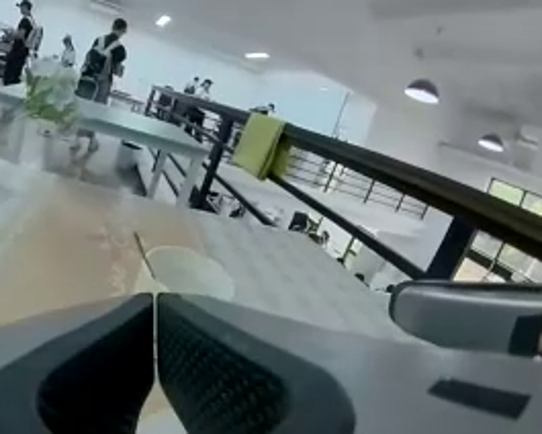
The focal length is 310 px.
Query: How far do you reckon the spot at pixel x=397, y=185 is from the cup @ x=187, y=269?
Result: 49 cm
Query: please estimate depth for the cup @ x=187, y=269
Result: 24 cm
Query: Estimate the camera's range to the spot at pixel x=260, y=39.
Result: 305 cm
Query: Looking at this photo, what's the depth of the spot at pixel x=397, y=185?
Result: 61 cm
Query: Say the depth of the spot at pixel x=168, y=56.
Result: 339 cm
